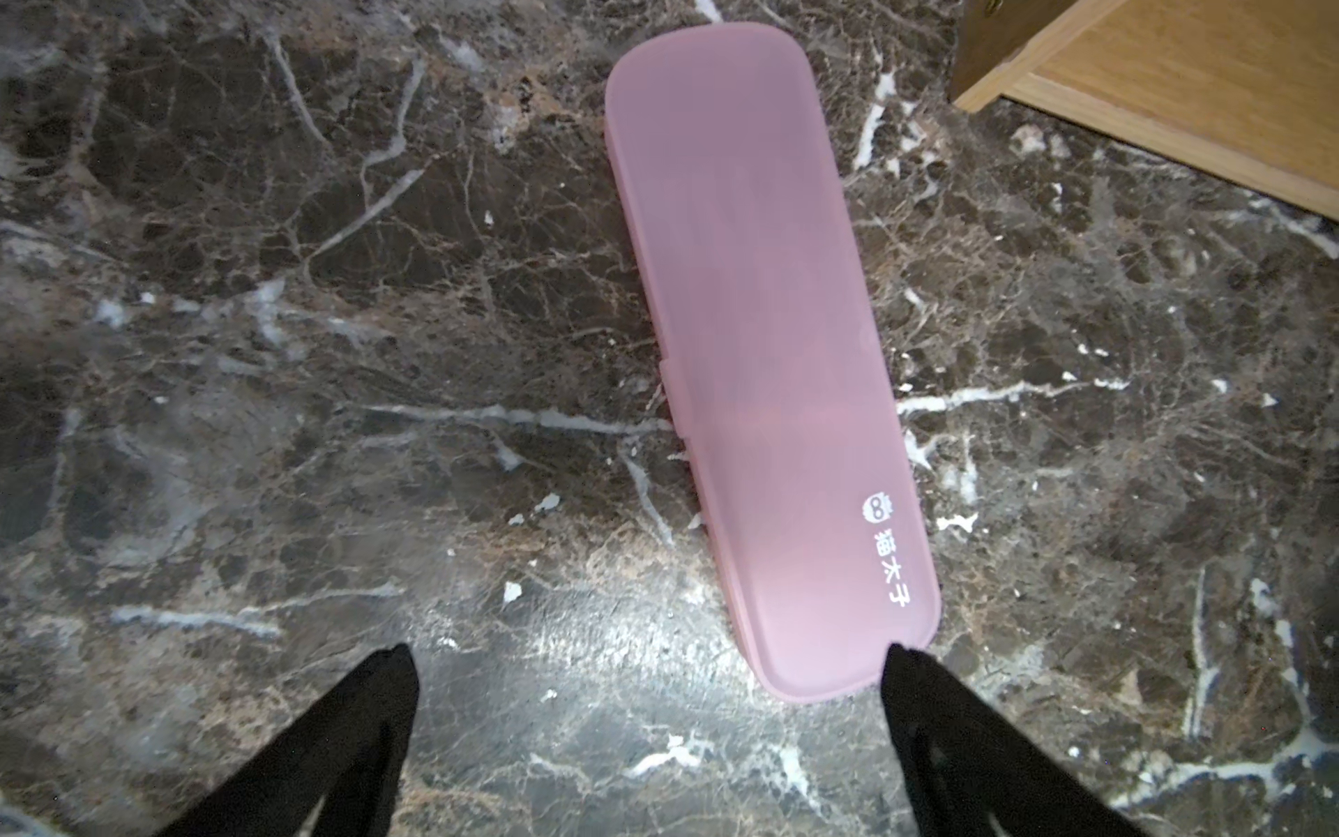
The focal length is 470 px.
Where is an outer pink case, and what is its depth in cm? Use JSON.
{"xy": [774, 376], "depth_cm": 16.2}
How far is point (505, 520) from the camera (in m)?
0.160
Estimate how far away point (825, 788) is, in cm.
17.7
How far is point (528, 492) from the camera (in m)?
0.162
